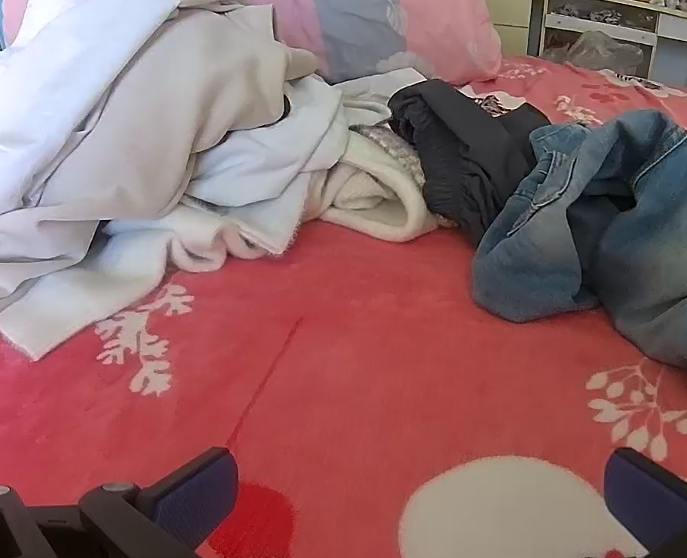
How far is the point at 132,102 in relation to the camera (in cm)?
43.5

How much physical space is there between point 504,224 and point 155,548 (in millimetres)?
393

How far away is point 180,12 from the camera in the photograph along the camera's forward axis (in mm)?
493

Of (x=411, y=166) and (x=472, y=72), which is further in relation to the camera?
(x=472, y=72)

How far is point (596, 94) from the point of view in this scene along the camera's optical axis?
101.2 cm

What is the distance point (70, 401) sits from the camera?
1.089ft

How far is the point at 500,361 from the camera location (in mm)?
360

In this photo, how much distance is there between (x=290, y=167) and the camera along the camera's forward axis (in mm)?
489

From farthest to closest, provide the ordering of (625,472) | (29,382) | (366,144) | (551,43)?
(551,43) > (366,144) > (29,382) > (625,472)

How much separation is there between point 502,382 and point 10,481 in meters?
0.308

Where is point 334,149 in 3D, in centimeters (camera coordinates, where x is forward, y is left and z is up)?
(50.5, 0.9, 11.6)

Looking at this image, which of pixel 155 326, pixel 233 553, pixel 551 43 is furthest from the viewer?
pixel 551 43

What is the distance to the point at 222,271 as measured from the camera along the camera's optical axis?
464 mm

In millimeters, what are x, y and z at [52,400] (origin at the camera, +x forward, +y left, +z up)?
(331, 192, -74)

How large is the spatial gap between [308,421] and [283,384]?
37mm

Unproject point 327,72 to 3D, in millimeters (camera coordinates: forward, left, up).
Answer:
(906, 34, 343)

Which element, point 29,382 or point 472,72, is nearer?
point 29,382

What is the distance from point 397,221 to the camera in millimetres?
513

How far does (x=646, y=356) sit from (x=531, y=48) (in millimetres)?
2066

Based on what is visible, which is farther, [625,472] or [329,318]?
[329,318]

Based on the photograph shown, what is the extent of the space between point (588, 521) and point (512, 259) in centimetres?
20.2

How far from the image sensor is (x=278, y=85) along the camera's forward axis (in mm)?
488

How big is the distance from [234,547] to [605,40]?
2.180 meters
